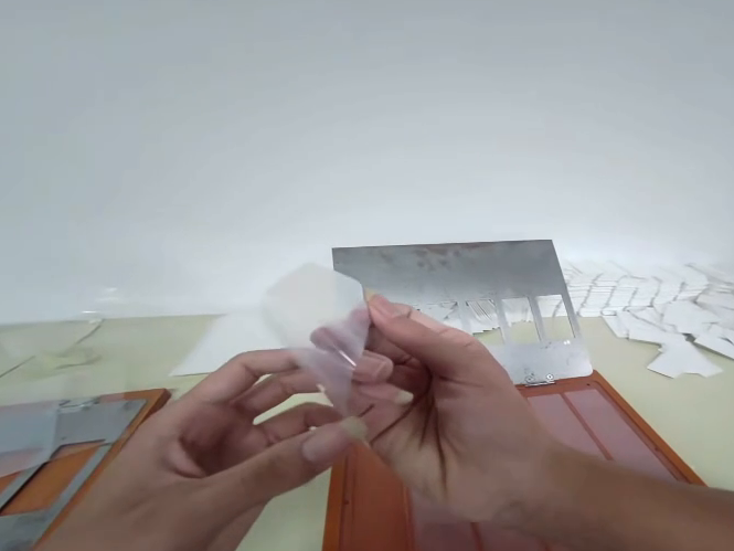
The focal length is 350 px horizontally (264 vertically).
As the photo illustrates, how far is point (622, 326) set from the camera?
1.487 feet

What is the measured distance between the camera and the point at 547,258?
16.59 inches

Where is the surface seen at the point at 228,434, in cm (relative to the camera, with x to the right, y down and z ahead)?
(-6.1, 9.5, 16.6)

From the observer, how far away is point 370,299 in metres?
0.156

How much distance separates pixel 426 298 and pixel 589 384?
23.6cm

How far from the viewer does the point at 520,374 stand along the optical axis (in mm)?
356

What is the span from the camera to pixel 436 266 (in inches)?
16.99

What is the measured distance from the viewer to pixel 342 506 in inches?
9.83

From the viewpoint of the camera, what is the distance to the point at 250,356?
173 millimetres

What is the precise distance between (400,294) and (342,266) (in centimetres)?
8.3

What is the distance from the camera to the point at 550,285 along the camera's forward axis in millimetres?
404

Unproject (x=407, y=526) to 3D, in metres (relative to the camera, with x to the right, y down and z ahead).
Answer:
(0.024, 0.239, 0.219)

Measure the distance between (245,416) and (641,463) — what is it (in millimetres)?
320

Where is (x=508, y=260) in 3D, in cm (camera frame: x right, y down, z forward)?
(17.7, -3.0, 42.5)

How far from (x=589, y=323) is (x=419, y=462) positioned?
483 millimetres

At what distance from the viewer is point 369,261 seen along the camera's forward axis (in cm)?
44.4
